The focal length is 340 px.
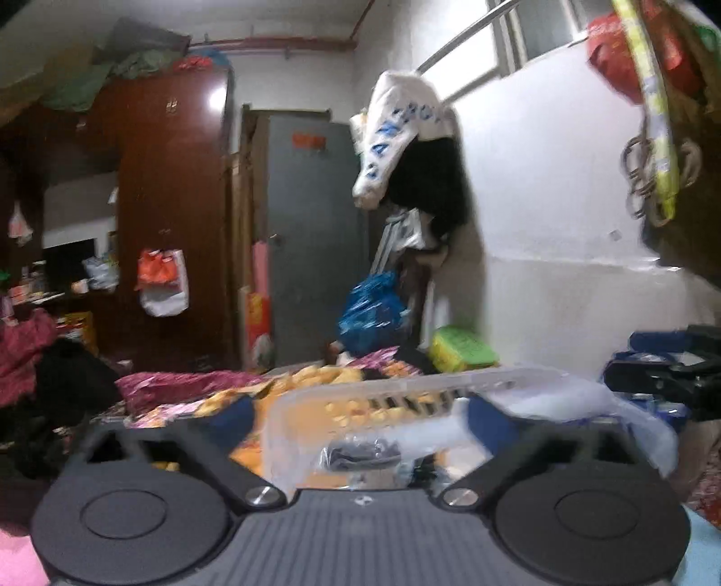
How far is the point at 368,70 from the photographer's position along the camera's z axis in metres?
2.088

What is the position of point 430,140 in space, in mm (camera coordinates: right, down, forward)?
(284, -726, 1195)

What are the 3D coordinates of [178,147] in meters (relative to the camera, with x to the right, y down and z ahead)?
(-1.216, -1.162, 1.784)

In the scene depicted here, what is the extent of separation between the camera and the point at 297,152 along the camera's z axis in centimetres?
231.3

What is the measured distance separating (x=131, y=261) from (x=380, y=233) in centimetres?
180.3

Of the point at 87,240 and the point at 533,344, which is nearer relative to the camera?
the point at 533,344

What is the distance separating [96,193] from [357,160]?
2253 millimetres

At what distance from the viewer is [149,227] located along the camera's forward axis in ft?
6.082

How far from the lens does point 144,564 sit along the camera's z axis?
0.032 m

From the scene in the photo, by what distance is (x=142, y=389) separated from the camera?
91.7 centimetres

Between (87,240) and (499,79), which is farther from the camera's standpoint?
(87,240)

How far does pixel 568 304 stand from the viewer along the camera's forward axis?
819 millimetres

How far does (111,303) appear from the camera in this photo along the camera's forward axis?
6.139 feet

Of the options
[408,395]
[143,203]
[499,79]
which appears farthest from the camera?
[143,203]

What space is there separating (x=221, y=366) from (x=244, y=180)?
4.649ft

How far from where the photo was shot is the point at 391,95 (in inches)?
40.84

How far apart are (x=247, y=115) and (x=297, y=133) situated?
20.50 inches

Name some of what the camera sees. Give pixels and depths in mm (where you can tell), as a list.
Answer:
- patterned bedding (189,388): 989 mm
- clear plastic basket (383,406)
